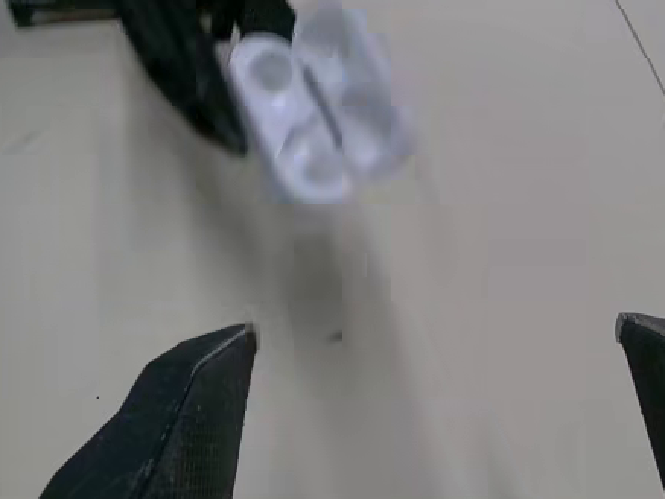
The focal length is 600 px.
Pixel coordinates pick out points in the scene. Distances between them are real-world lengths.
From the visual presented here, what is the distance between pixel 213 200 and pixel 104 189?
4.2 centimetres

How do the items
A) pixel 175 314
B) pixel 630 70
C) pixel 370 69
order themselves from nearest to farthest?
pixel 370 69 → pixel 175 314 → pixel 630 70

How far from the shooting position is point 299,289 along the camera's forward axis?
0.792 feet

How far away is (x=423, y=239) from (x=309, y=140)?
118 millimetres

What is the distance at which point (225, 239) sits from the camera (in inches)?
9.76

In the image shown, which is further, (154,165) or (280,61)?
(154,165)

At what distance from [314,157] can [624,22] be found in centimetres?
32.2

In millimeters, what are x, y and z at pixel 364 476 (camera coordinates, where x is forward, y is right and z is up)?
(205, 11, -80)

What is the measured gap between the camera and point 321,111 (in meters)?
0.16

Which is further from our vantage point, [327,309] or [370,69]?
[327,309]

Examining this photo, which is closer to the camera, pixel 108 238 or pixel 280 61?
pixel 280 61

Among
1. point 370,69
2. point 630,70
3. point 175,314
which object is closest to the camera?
point 370,69

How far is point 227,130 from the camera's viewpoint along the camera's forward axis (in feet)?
0.55

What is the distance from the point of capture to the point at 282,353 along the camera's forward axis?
0.742 ft

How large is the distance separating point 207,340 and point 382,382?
0.469 ft

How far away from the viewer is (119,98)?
276mm

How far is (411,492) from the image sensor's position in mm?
204

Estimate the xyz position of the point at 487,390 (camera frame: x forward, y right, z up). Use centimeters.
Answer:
(22.9, 6.1, -5.6)

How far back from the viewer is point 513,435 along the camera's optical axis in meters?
0.22

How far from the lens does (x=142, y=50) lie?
0.18m

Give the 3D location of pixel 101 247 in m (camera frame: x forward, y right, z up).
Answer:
(0.236, -0.087, 0.001)

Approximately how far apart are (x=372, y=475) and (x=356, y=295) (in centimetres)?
7.1

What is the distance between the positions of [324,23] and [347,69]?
0.94 inches
